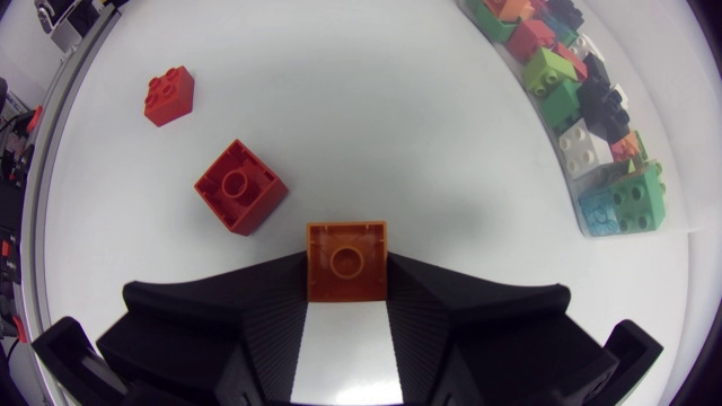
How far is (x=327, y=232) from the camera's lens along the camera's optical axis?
9.7 cm

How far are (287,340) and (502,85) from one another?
7.63 inches

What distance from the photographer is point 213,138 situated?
13.7 cm

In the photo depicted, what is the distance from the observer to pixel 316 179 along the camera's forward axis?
12.9cm

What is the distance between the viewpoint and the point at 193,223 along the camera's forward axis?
0.402ft

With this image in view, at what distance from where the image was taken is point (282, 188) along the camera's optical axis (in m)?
0.115

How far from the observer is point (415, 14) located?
170 millimetres

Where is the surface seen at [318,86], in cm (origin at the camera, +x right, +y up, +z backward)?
(-1.9, 6.3, -14.6)

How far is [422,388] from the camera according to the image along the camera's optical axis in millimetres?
49

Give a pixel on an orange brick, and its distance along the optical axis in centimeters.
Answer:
[346, 261], 9.3 centimeters

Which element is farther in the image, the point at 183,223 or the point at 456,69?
the point at 456,69

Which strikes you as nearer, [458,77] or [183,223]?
[183,223]

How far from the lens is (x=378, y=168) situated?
0.131m

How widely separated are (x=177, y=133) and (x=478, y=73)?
8.26 inches

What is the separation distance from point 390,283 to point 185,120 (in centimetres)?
15.8

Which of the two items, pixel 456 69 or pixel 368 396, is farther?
pixel 456 69

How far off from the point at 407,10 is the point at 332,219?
7.03 inches

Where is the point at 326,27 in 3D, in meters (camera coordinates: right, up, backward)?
(-0.018, 0.121, -0.163)
